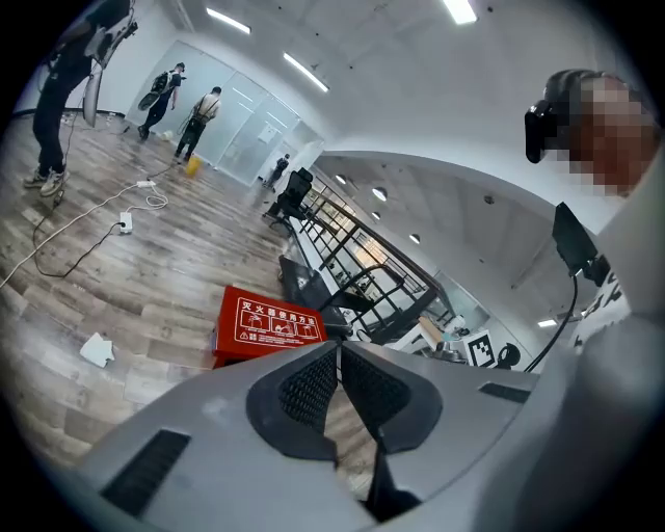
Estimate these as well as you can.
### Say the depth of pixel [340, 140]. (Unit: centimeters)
~364.1 centimeters

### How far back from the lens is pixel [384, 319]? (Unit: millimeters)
~1399 millimeters

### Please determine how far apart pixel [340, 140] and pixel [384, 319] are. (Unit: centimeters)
~453.2 centimeters

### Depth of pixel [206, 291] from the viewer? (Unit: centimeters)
~85.4 centimeters

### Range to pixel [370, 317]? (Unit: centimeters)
~151.1 centimeters

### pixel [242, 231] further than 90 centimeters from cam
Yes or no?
Yes

